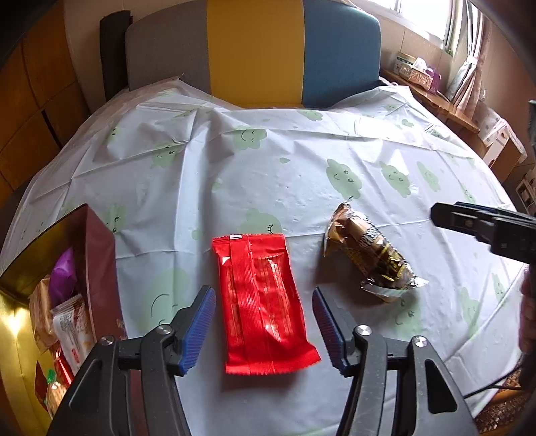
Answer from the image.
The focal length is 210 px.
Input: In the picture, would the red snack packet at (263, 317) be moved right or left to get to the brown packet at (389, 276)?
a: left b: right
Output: b
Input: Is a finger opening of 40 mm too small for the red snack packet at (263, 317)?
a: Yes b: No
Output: a
